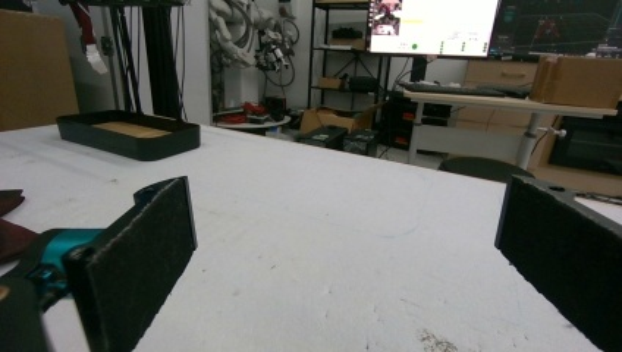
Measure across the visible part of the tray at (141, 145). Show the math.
Actual span ≈ 20.4 cm
Opposite edges: (57, 123), (199, 146)
Apparent span = √((199 − 57)² + (146 − 123)²) = 144 px
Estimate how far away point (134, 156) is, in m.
0.392
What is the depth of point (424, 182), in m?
0.375
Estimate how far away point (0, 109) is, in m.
1.490
